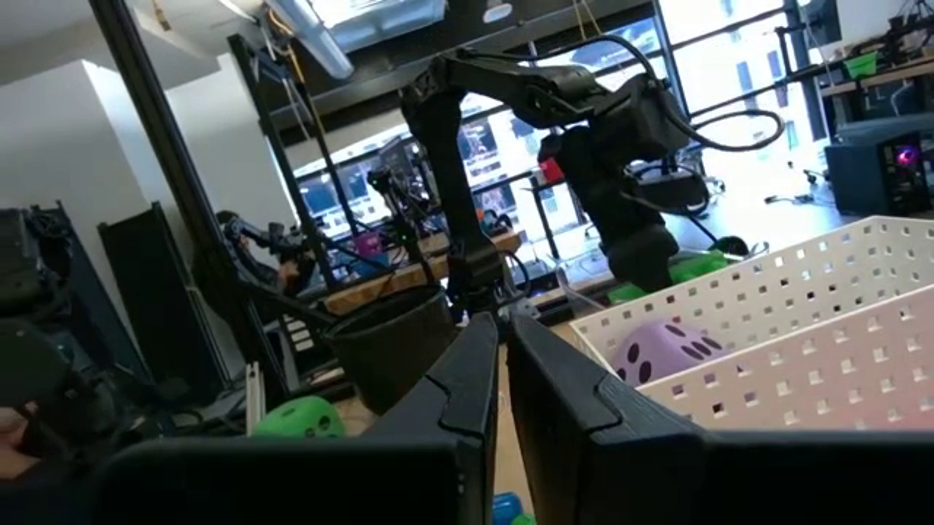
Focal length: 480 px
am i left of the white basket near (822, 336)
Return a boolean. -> True
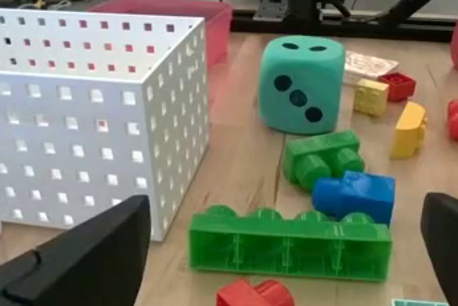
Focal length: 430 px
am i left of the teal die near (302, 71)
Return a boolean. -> True
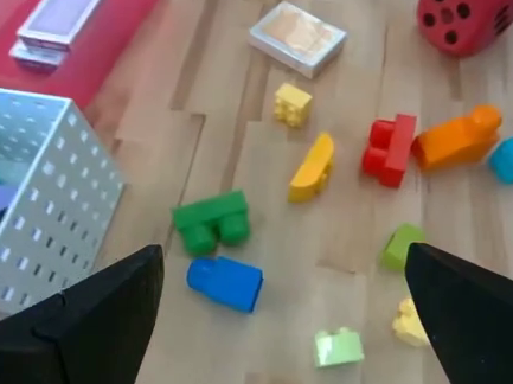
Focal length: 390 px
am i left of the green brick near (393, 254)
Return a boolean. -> True
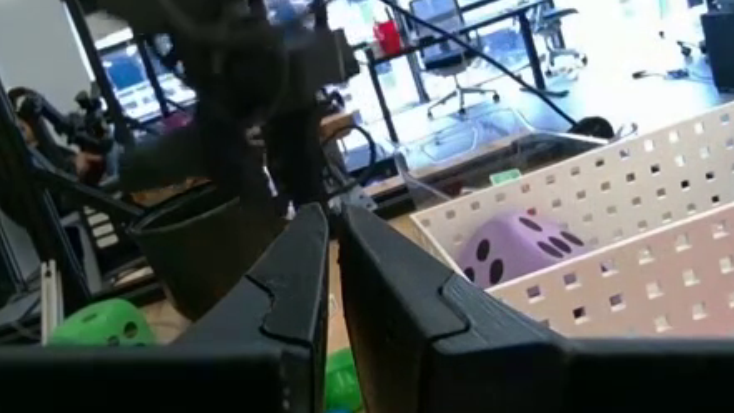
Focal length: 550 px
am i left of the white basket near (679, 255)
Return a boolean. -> True
